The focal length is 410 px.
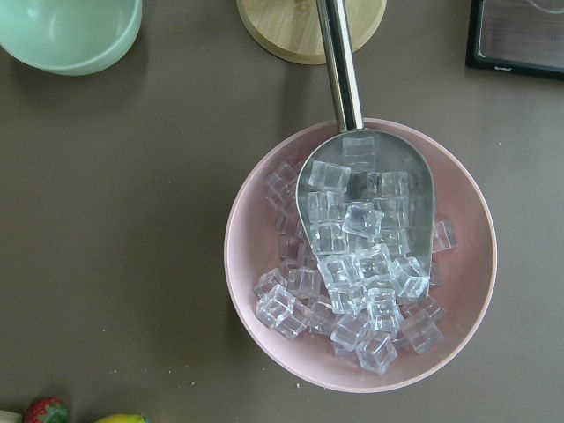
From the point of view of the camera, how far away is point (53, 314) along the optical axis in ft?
1.262

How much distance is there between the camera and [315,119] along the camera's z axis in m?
0.403

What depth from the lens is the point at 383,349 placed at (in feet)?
1.017

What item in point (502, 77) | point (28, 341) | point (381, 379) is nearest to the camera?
point (381, 379)

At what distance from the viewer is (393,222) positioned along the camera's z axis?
306 mm

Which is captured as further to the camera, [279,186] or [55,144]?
[55,144]

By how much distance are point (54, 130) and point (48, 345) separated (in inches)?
8.08

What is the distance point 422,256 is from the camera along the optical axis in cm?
30.1

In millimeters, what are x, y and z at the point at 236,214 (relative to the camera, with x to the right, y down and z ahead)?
(-34, 3, 301)

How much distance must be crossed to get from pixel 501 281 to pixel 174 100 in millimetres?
364

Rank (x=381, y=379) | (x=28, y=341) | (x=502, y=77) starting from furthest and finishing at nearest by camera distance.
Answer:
(x=502, y=77) > (x=28, y=341) > (x=381, y=379)

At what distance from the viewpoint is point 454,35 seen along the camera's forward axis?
412 mm

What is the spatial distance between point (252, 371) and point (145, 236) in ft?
0.535

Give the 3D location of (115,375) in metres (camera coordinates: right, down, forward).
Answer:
(-0.157, 0.155, 0.380)

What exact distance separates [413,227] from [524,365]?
20.7cm

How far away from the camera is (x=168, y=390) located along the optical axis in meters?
0.380

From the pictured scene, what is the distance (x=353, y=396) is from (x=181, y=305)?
0.602 ft

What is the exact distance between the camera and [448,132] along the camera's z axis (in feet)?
1.324

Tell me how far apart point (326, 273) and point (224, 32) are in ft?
0.868

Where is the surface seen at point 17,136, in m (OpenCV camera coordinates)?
(-0.260, -0.073, 0.398)

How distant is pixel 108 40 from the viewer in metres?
0.396

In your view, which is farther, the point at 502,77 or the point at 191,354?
the point at 502,77
